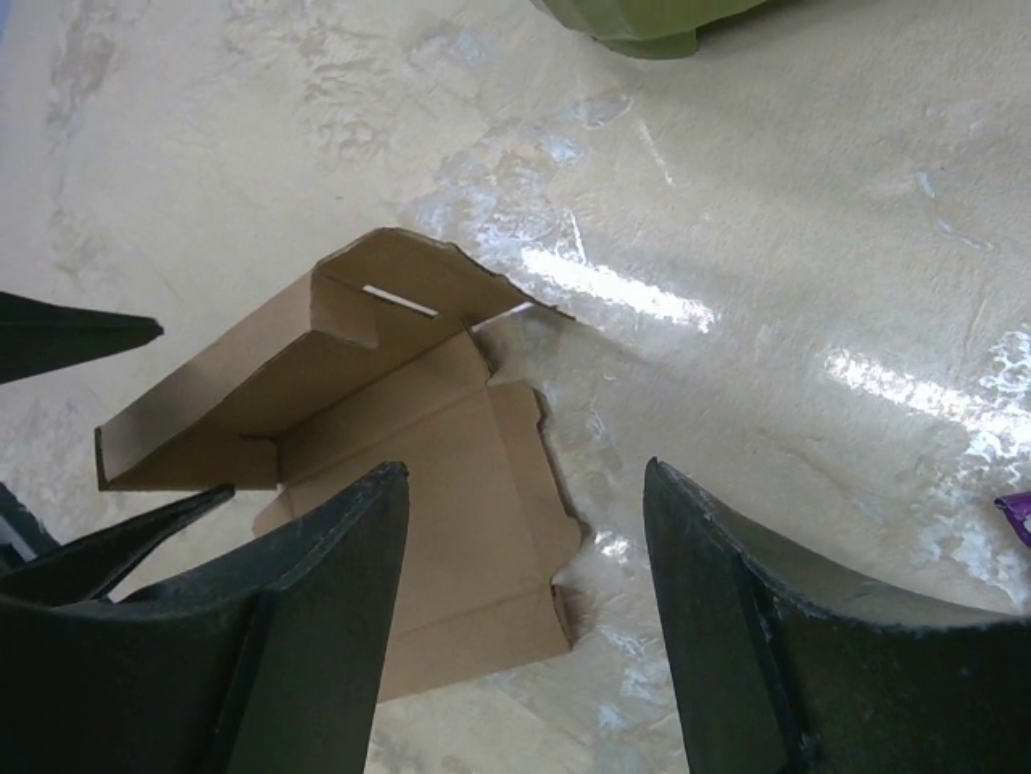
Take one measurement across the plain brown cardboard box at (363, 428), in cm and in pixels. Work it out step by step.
Real span ≈ 14.0 cm
Edge pixels: (232, 329), (554, 573)
Span in pixels = sqrt((554 - 232)^2 + (573 - 329)^2) = 404 px
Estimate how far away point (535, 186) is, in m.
0.25
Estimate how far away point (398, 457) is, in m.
0.28
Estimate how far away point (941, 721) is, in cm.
4.7
